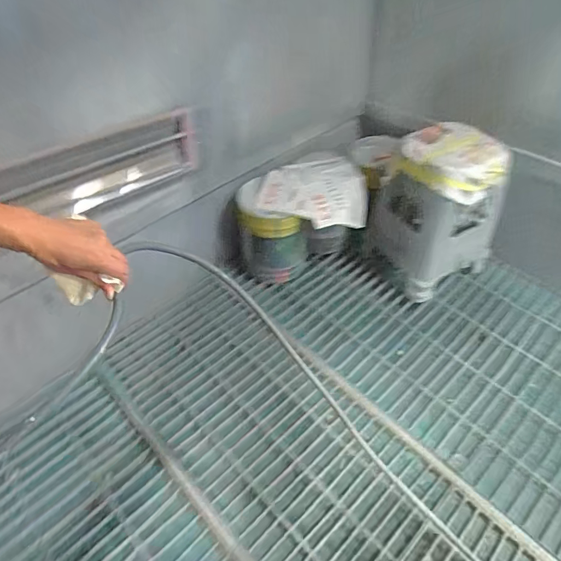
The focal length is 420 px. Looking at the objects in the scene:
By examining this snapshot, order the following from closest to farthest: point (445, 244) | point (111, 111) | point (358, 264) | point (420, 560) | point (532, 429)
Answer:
point (420, 560), point (111, 111), point (532, 429), point (445, 244), point (358, 264)

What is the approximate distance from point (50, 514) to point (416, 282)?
1.421m

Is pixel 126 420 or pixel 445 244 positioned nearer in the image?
pixel 126 420

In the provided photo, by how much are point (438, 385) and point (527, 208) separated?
732 millimetres

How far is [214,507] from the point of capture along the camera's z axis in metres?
1.159

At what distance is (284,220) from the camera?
4.790ft

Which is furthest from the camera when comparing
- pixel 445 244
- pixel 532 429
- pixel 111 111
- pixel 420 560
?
pixel 445 244

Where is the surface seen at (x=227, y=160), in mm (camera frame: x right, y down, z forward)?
(-179, -408, 1415)

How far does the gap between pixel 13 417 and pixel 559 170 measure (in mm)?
1896

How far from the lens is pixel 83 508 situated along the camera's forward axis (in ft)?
3.899

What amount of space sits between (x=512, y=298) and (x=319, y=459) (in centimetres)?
100.9

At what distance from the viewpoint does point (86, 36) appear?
1.027 meters

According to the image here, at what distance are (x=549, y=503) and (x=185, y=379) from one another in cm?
114.4

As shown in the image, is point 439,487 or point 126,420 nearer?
point 439,487

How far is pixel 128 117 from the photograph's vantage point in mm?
1167

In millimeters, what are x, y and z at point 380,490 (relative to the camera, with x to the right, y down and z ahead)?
(278, 585, 1162)

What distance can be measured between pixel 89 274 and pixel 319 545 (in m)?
0.942

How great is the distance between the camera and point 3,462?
4.138ft

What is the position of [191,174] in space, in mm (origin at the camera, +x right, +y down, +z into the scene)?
(-289, -342, 1345)

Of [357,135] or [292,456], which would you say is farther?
[357,135]

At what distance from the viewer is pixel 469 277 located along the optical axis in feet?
5.657

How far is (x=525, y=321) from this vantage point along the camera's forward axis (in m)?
1.555

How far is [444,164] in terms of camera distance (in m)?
1.307
